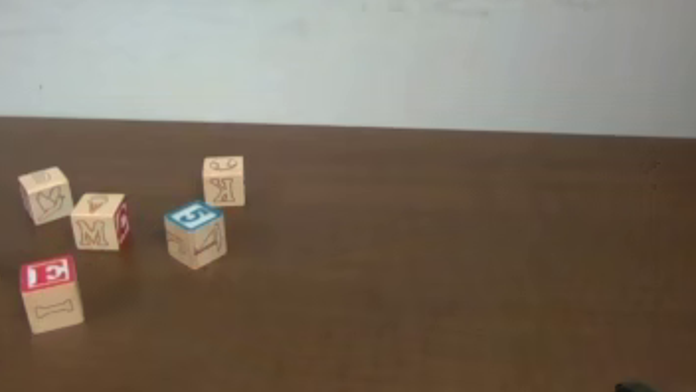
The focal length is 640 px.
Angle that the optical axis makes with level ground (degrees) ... 30°
